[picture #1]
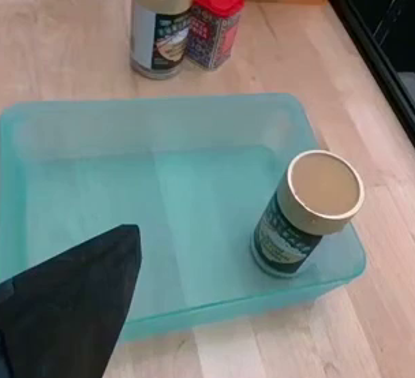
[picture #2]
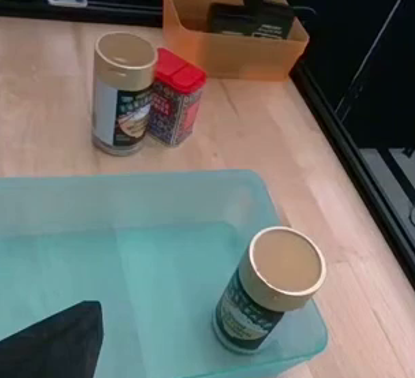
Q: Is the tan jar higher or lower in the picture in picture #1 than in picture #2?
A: higher
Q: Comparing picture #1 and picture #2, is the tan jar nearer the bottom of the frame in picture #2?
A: yes
